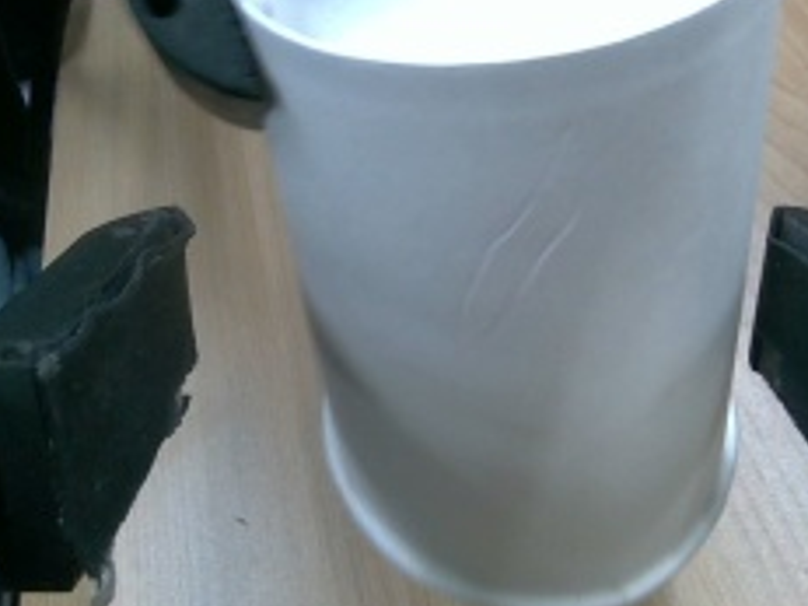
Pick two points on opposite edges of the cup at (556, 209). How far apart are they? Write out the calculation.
Physical span ≈ 5.2 cm
Edge pixels: (276, 180), (750, 230)
Apparent span = √((750 - 276)² + (230 - 180)²) = 477 px
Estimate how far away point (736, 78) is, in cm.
7.1
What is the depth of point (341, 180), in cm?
7.5
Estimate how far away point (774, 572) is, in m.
0.159
